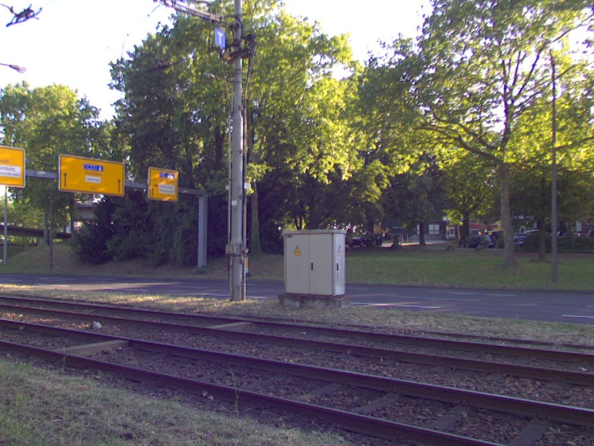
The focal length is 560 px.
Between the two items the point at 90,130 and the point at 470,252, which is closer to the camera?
the point at 90,130

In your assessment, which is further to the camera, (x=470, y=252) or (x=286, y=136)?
(x=470, y=252)

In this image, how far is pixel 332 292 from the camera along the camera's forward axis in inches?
498

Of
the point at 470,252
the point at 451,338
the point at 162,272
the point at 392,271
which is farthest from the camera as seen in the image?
the point at 470,252

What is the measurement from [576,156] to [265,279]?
18375 mm

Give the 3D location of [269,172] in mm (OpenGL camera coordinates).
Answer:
(-1997, 3417, -38764)

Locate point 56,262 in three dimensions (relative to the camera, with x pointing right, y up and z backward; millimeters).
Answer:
(-23976, -3748, -52661)

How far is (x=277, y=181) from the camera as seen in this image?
1738 inches

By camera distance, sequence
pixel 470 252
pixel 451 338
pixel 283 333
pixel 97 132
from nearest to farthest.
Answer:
pixel 451 338
pixel 283 333
pixel 97 132
pixel 470 252

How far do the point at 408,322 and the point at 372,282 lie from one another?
19.5 metres

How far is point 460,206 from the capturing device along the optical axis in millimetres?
73007

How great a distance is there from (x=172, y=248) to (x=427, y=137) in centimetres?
2123

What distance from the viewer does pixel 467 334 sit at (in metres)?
10.0

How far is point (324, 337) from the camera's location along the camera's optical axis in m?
10.4

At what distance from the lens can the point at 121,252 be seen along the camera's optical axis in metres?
45.0

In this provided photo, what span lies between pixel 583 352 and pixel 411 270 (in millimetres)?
24516

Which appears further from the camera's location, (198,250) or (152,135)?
(152,135)

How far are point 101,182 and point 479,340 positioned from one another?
2694 centimetres

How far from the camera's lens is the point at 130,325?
1137cm

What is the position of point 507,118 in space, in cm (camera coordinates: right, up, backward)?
(966, 472, -2817)

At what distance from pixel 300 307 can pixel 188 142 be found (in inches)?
1175

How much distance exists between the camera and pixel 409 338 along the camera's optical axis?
975 centimetres

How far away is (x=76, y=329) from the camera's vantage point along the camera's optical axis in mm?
10795
